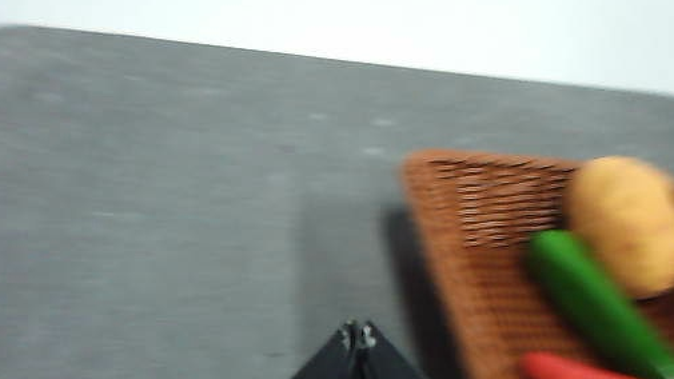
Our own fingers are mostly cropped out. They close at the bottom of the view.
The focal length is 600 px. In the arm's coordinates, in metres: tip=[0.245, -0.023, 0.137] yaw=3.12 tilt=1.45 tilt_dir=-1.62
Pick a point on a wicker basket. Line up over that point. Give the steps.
Wicker basket: pixel (477, 202)
Going straight down, the gripper lands: below the picture
Offset right in the picture ~ 0.093 m
Offset up in the picture ~ 0.265 m
Picture right, in the arm's axes = (cos(yaw), sin(yaw)) = (cos(3.12), sin(3.12)) = (-1.000, 0.022)
Picture up, in the arm's axes = (-sin(yaw), cos(yaw)) = (-0.022, -1.000)
Move = offset right * picture right + offset up * picture up = 0.093 * (-1.000, 0.022) + 0.265 * (-0.022, -1.000) = (-0.099, -0.263) m
New position = tip + move = (0.245, -0.023) + (-0.099, -0.263) = (0.146, -0.286) m
Length of the move = sqrt((-0.099)**2 + (-0.263)**2) = 0.281 m
Lined up already (within 0.02 m)? 0.281 >= 0.02, so no
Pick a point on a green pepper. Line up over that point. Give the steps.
Green pepper: pixel (586, 298)
Going straight down, the gripper lands: below the picture
Offset right in the picture ~ 0.139 m
Offset up in the picture ~ 0.176 m
Picture right, in the arm's axes = (cos(yaw), sin(yaw)) = (cos(3.12), sin(3.12)) = (-1.000, 0.022)
Picture up, in the arm's axes = (-sin(yaw), cos(yaw)) = (-0.022, -1.000)
Move = offset right * picture right + offset up * picture up = 0.139 * (-1.000, 0.022) + 0.176 * (-0.022, -1.000) = (-0.143, -0.173) m
New position = tip + move = (0.245, -0.023) + (-0.143, -0.173) = (0.102, -0.196) m
Length of the move = sqrt((-0.143)**2 + (-0.173)**2) = 0.224 m
Lined up already (within 0.02 m)? 0.224 >= 0.02, so no
